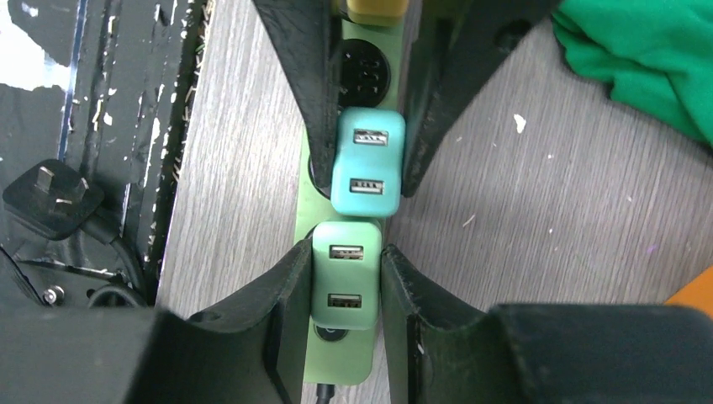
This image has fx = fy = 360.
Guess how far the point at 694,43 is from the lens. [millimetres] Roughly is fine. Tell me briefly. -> I'd say 170 mm.
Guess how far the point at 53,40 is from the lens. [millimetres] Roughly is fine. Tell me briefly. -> I'd say 207 mm.
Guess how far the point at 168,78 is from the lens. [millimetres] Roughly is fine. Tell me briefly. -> I'd say 212 mm.
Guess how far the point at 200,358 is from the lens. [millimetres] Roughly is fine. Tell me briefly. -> I'd say 47 mm.
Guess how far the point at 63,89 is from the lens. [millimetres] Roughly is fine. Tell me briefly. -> I'd say 210 mm.
